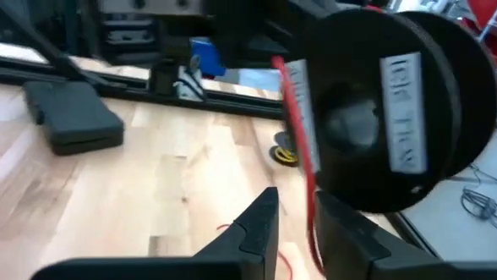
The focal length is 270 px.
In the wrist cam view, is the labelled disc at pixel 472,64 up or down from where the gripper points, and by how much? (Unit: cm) 5.2 centimeters up.
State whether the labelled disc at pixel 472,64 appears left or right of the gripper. The answer is right.
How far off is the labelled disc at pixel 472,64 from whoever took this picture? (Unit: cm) About 8.3 centimeters from the camera.
